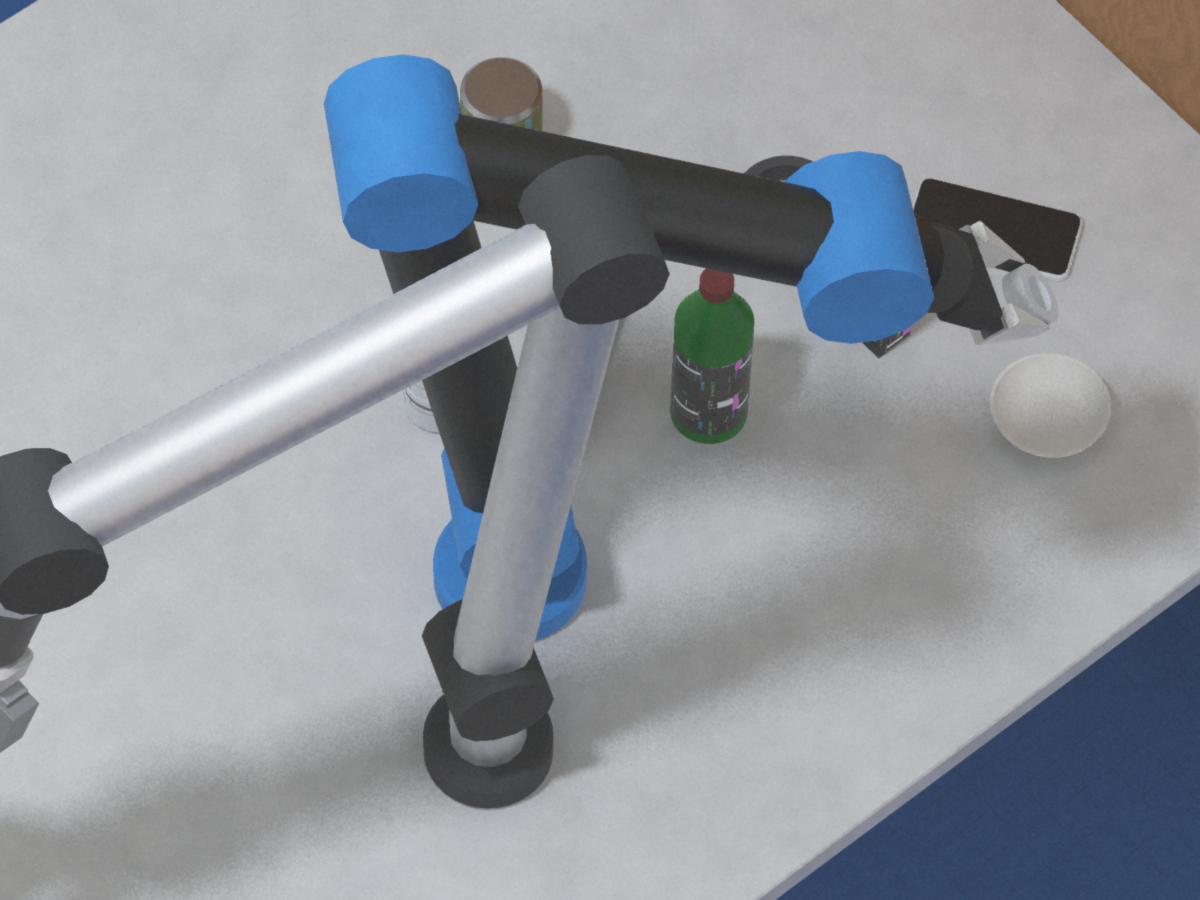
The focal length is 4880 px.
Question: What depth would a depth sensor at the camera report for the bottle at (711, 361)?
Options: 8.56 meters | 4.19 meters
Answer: 4.19 meters

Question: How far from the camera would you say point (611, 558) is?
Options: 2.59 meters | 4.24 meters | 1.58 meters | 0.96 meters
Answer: 4.24 meters

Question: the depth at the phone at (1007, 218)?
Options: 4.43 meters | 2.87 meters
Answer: 4.43 meters

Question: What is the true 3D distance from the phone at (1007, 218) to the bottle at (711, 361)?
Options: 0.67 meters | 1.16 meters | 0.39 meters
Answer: 0.39 meters

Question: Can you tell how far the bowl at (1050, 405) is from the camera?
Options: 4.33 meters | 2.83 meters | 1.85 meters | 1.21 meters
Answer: 4.33 meters

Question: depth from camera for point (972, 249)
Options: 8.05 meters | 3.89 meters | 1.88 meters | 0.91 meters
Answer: 3.89 meters

